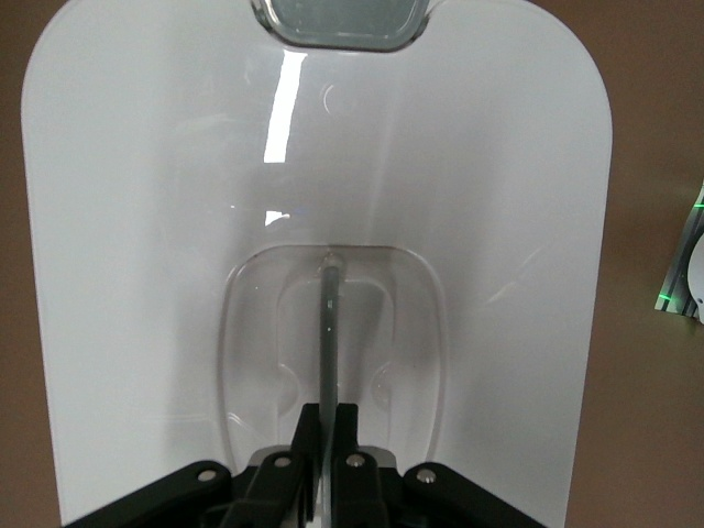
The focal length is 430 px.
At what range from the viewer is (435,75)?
0.201 metres

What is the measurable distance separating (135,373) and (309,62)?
167mm

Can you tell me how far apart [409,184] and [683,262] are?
0.500 metres

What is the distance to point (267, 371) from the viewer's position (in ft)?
0.695

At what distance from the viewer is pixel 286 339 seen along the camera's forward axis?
21.0 cm

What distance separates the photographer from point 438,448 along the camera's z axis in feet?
0.759

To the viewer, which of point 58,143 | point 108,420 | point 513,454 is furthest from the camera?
point 513,454

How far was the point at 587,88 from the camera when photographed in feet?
0.649

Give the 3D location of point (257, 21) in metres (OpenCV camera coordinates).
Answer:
(-0.043, -0.110, 0.189)

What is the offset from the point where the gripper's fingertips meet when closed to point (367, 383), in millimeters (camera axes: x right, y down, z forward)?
(17, -4, 54)

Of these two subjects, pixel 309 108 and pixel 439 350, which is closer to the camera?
pixel 309 108

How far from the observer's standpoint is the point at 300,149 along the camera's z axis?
0.203 meters

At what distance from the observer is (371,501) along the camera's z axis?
95 millimetres

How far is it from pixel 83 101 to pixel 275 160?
0.082 metres

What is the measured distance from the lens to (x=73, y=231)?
0.181m

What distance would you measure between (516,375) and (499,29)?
0.174 meters

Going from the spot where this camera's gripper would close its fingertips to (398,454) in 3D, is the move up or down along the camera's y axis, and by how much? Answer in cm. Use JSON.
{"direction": "down", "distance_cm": 3.6}

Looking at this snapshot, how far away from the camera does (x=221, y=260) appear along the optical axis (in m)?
0.209

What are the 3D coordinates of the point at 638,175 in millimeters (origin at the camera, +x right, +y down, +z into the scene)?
(331, -109, 494)

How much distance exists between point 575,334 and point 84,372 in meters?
0.246

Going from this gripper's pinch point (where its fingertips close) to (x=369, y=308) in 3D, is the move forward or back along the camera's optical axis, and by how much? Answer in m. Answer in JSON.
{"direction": "forward", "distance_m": 0.051}

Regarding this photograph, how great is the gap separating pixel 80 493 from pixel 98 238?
0.383 feet

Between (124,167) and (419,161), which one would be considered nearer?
(124,167)

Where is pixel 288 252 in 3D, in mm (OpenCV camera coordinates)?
(-33, -8, 213)

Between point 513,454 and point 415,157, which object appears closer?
point 415,157

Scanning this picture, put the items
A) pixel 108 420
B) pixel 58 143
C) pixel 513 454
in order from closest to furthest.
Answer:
1. pixel 58 143
2. pixel 108 420
3. pixel 513 454

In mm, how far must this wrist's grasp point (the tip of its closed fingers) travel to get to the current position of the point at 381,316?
70
